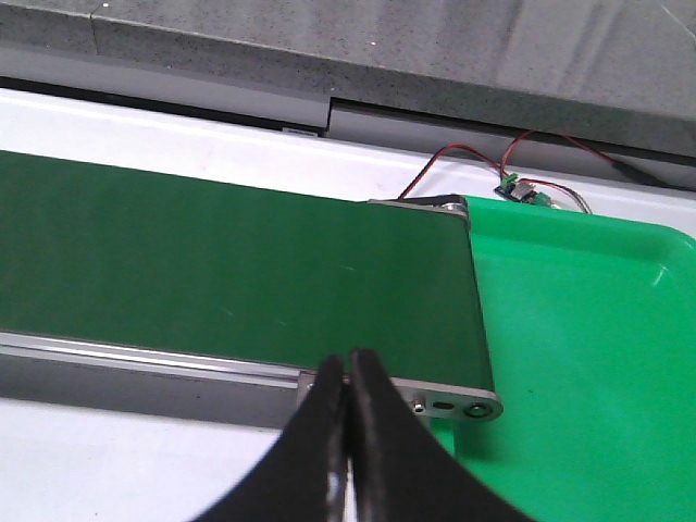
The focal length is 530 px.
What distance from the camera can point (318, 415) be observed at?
8.5 centimetres

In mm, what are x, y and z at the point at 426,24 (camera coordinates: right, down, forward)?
(91, -247, 595)

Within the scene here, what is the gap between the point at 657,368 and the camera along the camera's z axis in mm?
404

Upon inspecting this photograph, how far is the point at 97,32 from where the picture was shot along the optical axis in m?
0.496

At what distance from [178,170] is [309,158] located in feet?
0.412

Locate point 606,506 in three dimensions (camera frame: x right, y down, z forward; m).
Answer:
(0.157, 0.154, 0.323)

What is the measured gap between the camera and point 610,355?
0.407 metres

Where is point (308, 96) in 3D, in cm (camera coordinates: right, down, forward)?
(-3.6, -15.1, 53.4)

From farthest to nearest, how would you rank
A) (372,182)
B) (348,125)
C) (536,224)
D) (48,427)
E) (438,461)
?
(348,125) → (372,182) → (536,224) → (48,427) → (438,461)

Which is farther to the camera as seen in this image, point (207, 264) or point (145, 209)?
point (145, 209)

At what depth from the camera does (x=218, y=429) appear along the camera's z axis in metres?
0.331

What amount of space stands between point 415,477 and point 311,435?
0.058 feet

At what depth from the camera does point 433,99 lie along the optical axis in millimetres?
521

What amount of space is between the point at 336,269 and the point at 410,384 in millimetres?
91

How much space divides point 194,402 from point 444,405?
5.78 inches

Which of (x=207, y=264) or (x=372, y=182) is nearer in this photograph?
(x=207, y=264)

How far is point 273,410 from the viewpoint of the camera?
320 millimetres

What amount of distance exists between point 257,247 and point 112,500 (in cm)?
16.4

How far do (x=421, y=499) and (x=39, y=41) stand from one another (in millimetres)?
577

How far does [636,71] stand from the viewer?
0.583 meters

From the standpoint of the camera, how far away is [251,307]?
31.5cm

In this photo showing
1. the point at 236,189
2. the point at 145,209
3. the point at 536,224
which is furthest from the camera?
the point at 536,224

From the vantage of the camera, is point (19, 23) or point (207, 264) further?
point (19, 23)
